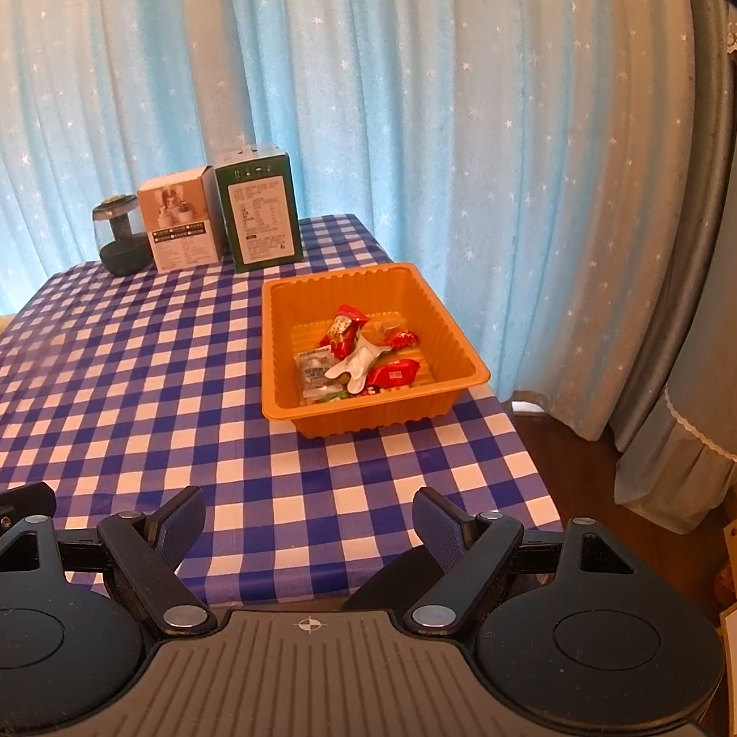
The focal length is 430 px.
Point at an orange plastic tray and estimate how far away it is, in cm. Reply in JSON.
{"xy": [299, 305], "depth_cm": 58.1}
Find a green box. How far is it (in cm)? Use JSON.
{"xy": [254, 182], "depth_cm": 64.8}
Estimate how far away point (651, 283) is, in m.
0.835
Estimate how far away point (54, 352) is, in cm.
63.7
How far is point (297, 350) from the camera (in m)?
0.556
